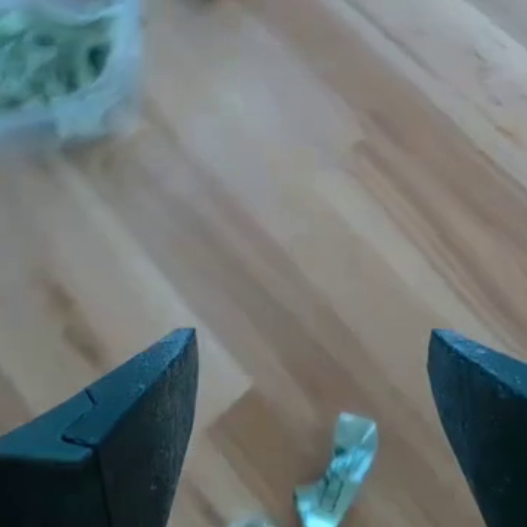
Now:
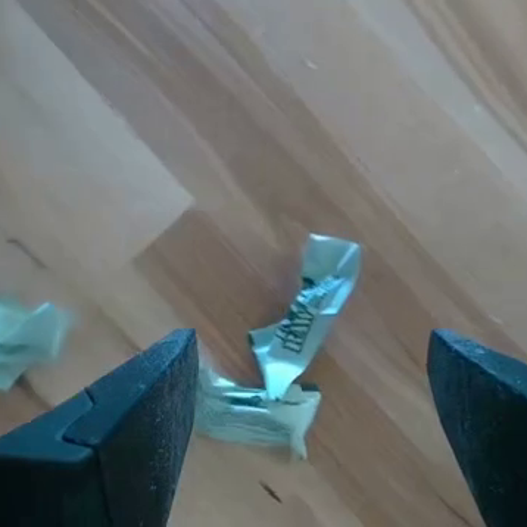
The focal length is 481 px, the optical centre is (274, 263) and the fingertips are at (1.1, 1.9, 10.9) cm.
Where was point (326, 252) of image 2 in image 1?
[353, 427]
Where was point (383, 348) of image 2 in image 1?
[402, 509]
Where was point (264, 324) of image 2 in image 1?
[305, 482]
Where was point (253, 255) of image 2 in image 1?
[297, 427]
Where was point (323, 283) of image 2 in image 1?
[350, 452]
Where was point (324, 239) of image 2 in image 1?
[351, 417]
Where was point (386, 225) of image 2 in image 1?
[399, 406]
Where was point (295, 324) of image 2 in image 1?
[329, 487]
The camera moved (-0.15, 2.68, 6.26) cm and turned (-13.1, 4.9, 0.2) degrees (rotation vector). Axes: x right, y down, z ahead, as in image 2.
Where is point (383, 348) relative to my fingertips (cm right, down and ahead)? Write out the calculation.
Match in image 1: (402, 509)
Lens distortion: small
With the camera's turn undone = (402, 509) rotated by (13.1, -4.9, -0.2) degrees = (351, 379)
Shift in x = 351 - 383 = -32 px
Pixels from centre = 351 - 274 = 77 px
Depth = (focal length * move right - pixels from centre * move ahead) / shift = (481 * (-0.15) - 77 * 6.26) / (-32) = (-72.15 - 482.02) / (-32) = -554.17 / (-32) = 17.3 cm
Right of the camera = (x - centre x) * depth / focal length = (383 - 274) * 17.3 / 481 = 3.9 cm
Down from the camera = (y - centre y) * depth / focal length = (348 - 263) * 17.3 / 481 = 3.1 cm
Offset = (right, down, depth) - fingertips = (3.9, 3.1, 17.3) - (1.1, 1.9, 10.9) = (2.8, 1.2, 6.4) cm
Between the fingers? no
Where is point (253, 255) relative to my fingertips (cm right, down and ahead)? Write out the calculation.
Match in image 1: (297, 427)
Lens distortion: small
With the camera's turn undone = (297, 427) rotated by (13.1, -4.9, -0.2) degrees = (256, 311)
Shift in y = 311 - 255 = 56 px
Pixels from centre = 311 - 263 = 48 px
Depth = (focal length * move down - pixels from centre * move ahead) / shift = (481 * 2.68 - 48 * 6.26) / 56 = (1289.08 - 300.48) / 56 = 988.6 / 56 = 17.7 cm
Right of the camera = (x - centre x) * depth / focal length = (253 - 274) * 17.7 / 481 = -0.8 cm
Down from the camera = (y - centre y) * depth / focal length = (255 - 263) * 17.7 / 481 = -0.3 cm
Offset = (right, down, depth) - fingertips = (-0.8, -0.3, 17.7) - (1.1, 1.9, 10.9) = (-1.9, -2.2, 6.8) cm
Between the fingers? no
